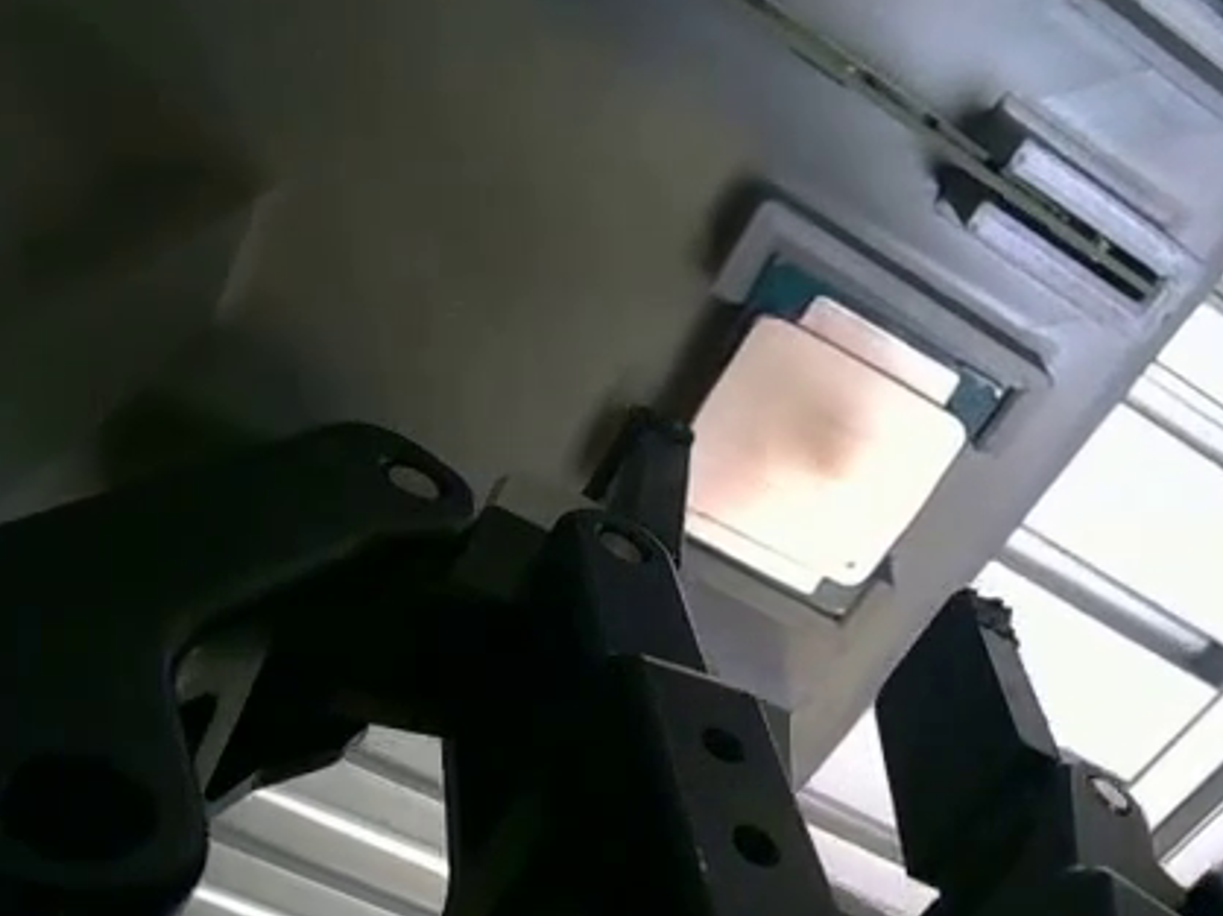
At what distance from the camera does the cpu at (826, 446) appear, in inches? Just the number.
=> 7.7
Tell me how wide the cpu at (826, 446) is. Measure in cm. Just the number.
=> 4.2
